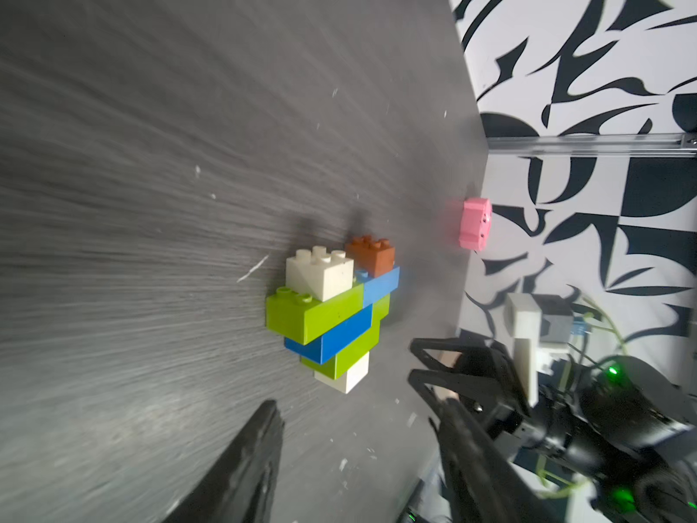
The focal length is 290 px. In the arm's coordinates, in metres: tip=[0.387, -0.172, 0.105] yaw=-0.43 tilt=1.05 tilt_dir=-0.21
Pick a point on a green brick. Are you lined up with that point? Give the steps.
Green brick: pixel (299, 317)
Going straight down, the gripper lands at: (191, 337)
Offset right in the image: about 0.043 m
Offset up in the image: about -0.001 m
Image right, in the arm's axes = (cos(yaw), sin(yaw)) = (cos(-0.43), sin(-0.43)) = (0.909, -0.417)
Image up, in the arm's axes = (-sin(yaw), cos(yaw)) = (0.417, 0.909)
Move = offset right * image right + offset up * image up = 0.043 * (0.909, -0.417) + (-0.001) * (0.417, 0.909) = (0.039, -0.019) m
New position = tip + move = (0.387, -0.172) + (0.039, -0.019) = (0.426, -0.191) m
Length of the move = sqrt(0.039^2 + (-0.019)^2) = 0.043 m
Lined up (within 0.02 m)? 0.043 >= 0.02, so no
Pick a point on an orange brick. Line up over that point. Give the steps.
Orange brick: pixel (371, 255)
Going straight down, the gripper lands at: (191, 337)
Offset right in the image: about 0.121 m
Offset up in the image: about 0.012 m
Image right, in the arm's axes = (cos(yaw), sin(yaw)) = (cos(-0.43), sin(-0.43)) = (0.909, -0.417)
Image up, in the arm's axes = (-sin(yaw), cos(yaw)) = (0.417, 0.909)
Move = offset right * image right + offset up * image up = 0.121 * (0.909, -0.417) + 0.012 * (0.417, 0.909) = (0.115, -0.040) m
New position = tip + move = (0.387, -0.172) + (0.115, -0.040) = (0.502, -0.212) m
Length of the move = sqrt(0.115^2 + (-0.040)^2) = 0.122 m
Lined up before the move (within 0.02 m)? 0.122 >= 0.02, so no
